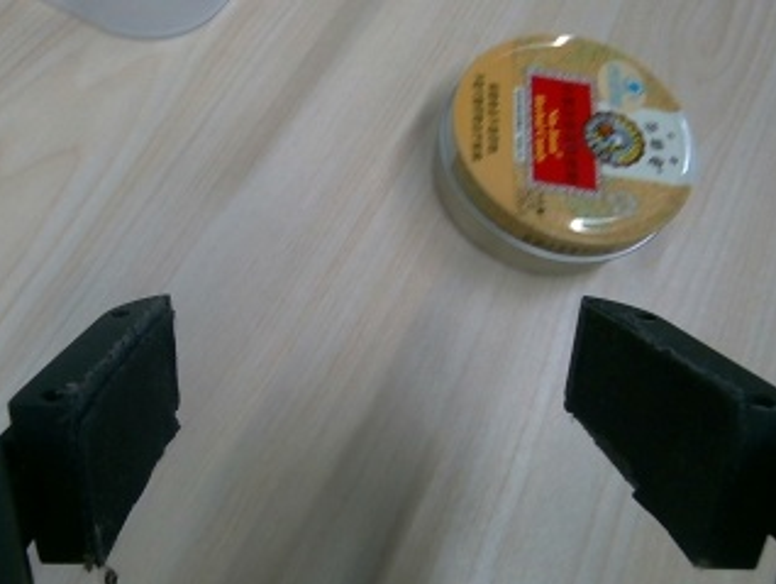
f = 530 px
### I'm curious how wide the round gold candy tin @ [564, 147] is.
Approx. 7.1 centimetres.

